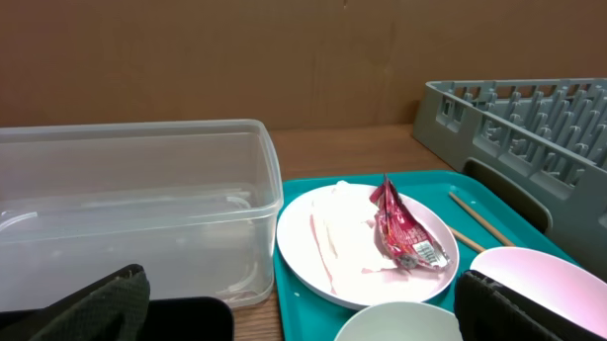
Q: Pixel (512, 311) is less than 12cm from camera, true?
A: Yes.
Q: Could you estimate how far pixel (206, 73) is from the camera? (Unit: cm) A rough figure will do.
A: 55
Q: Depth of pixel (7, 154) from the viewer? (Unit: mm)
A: 336
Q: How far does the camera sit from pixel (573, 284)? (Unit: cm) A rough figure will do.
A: 27
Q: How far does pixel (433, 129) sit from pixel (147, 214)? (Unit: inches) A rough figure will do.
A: 19
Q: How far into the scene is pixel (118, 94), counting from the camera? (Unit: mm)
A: 541
